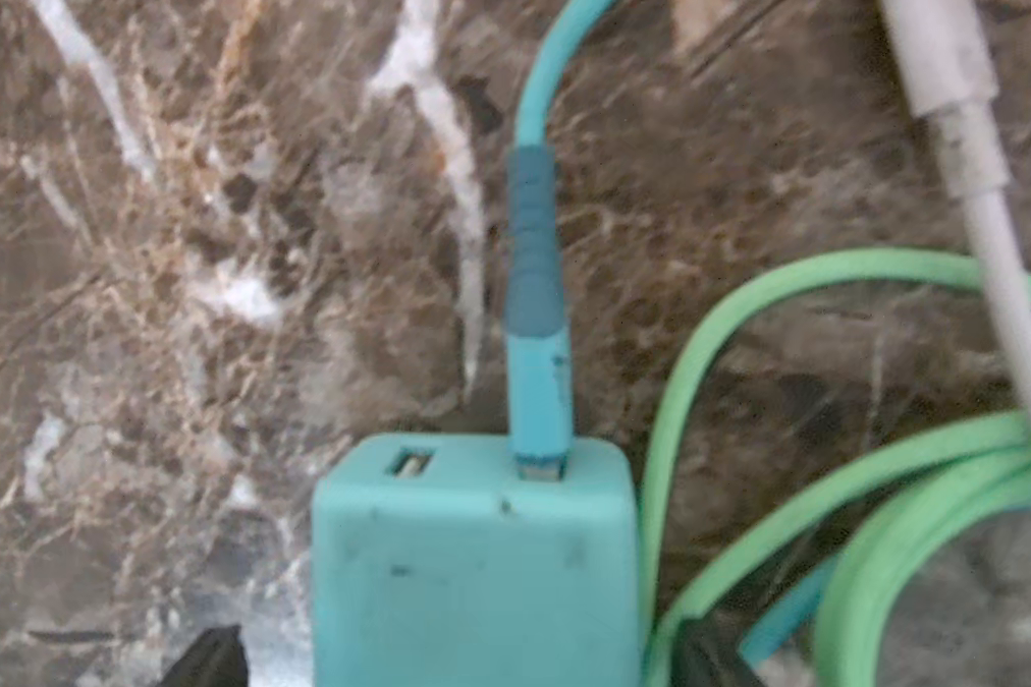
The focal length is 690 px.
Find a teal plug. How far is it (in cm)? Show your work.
Pixel: (481, 630)
Endpoints: (315, 661), (642, 661)
Size in pixels = 642 - 315 = 327 px
Real size: about 4.0 cm
Distance = focal length * real size / size in pixels = 690 * 4.0 / 327 = 8.4 cm
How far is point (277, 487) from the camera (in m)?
0.112
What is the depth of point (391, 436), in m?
0.099
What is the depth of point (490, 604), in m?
0.081
